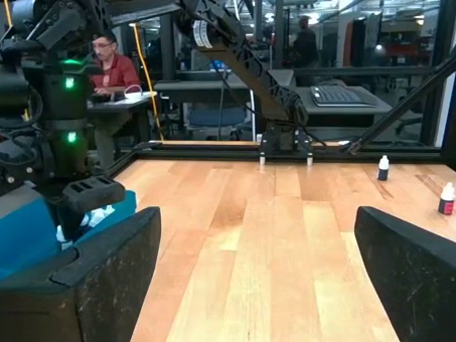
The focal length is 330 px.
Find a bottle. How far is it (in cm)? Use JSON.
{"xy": [447, 197], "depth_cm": 49.6}
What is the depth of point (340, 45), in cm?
268.7
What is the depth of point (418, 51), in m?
2.649
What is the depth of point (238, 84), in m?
1.082
